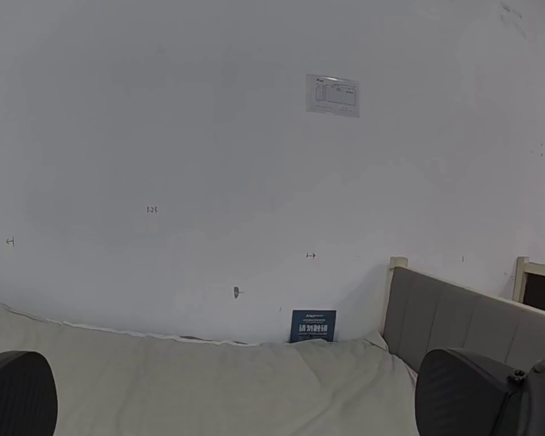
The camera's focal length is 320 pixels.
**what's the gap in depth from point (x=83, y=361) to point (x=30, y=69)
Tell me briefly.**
276 millimetres, approximately.

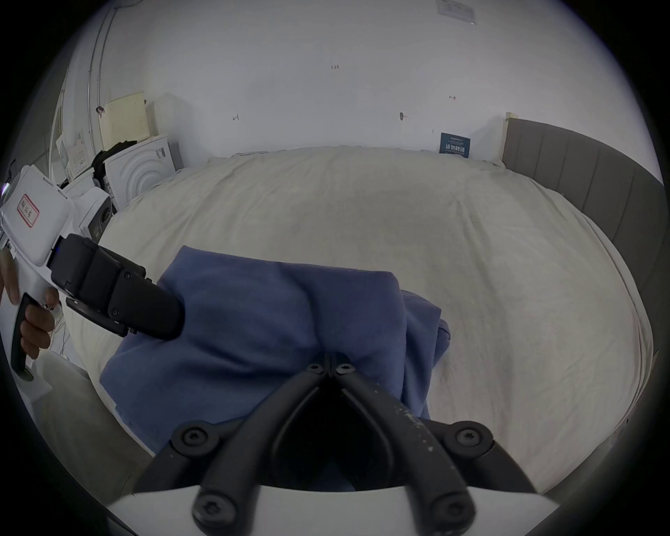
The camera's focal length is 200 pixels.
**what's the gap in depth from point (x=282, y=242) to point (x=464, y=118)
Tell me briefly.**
468 millimetres, approximately.

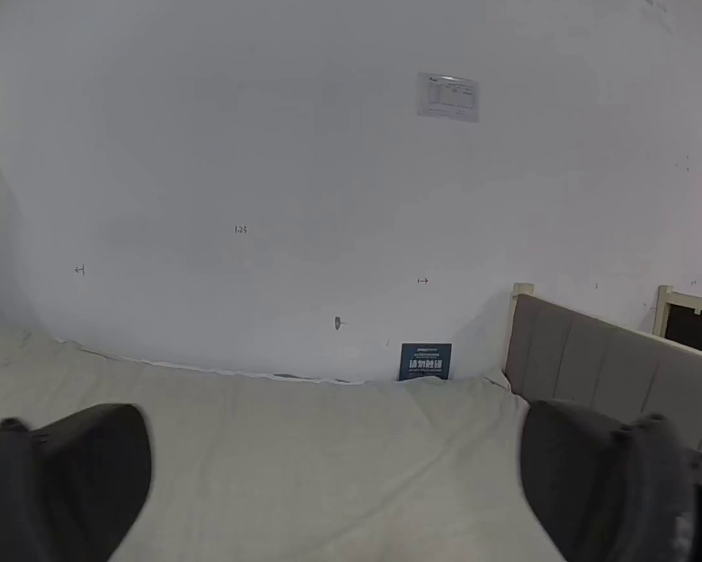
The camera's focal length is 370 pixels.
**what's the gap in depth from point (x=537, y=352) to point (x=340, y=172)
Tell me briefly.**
186 millimetres, approximately.

